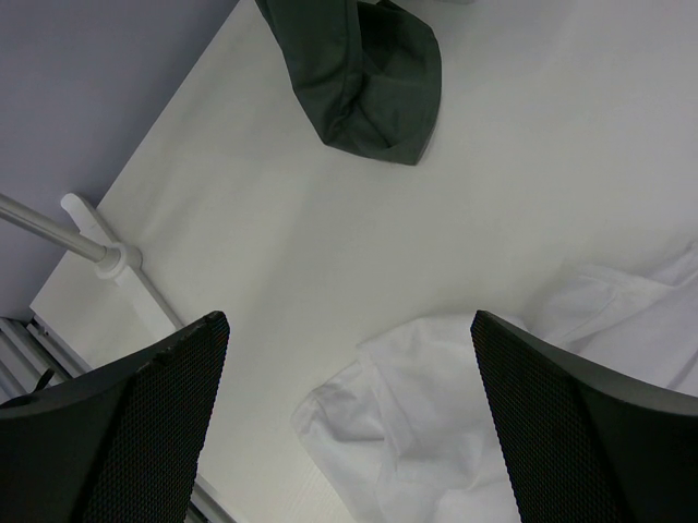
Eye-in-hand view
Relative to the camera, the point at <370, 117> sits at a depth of 52 centimetres.
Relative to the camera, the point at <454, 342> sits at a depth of 38 centimetres.
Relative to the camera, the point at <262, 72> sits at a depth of 64 centimetres.
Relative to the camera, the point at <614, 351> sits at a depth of 31 centimetres.
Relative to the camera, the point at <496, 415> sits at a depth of 13 centimetres.
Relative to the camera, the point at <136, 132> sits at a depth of 72 centimetres.
